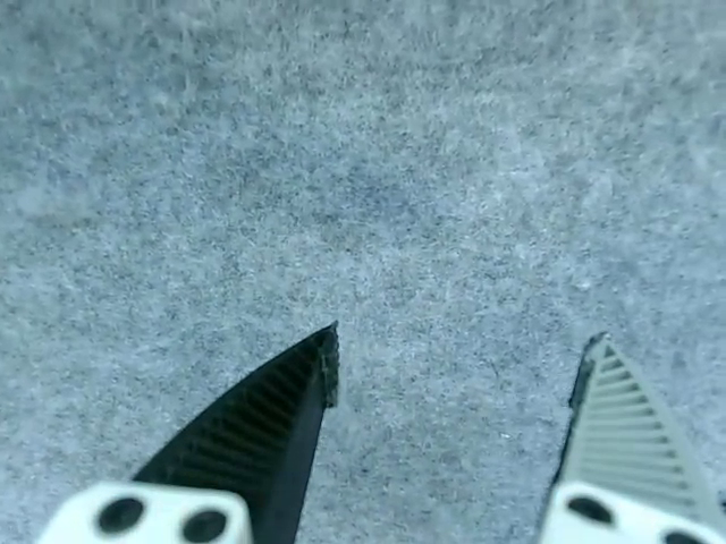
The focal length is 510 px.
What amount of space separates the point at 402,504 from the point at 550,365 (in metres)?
0.082

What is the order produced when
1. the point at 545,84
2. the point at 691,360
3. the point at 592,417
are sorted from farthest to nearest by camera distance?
the point at 691,360 > the point at 545,84 > the point at 592,417

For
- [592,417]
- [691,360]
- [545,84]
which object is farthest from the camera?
[691,360]

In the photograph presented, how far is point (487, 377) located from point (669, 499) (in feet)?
0.311

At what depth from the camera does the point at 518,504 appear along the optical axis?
0.195 m

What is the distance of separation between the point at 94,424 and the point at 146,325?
2.03 inches

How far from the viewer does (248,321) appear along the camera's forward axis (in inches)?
6.58

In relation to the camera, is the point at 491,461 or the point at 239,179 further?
the point at 491,461

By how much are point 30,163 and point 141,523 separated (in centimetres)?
12.2

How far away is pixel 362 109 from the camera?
0.448ft

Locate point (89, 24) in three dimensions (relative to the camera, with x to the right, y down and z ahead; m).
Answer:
(-0.070, -0.064, 0.132)

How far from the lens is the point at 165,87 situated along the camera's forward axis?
0.138m

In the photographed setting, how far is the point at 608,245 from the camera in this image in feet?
0.487

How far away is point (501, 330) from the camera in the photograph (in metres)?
0.163

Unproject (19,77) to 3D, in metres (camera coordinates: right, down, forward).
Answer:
(-0.093, -0.053, 0.139)

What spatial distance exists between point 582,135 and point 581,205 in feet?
0.064

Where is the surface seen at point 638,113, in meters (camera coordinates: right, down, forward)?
(0.071, -0.041, 0.133)

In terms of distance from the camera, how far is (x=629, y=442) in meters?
0.088

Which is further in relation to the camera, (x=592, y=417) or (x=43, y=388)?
(x=43, y=388)

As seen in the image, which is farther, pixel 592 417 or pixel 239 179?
pixel 239 179

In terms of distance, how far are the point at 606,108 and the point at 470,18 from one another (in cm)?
4.2

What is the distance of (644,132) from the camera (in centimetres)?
13.4

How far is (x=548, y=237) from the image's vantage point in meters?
0.148
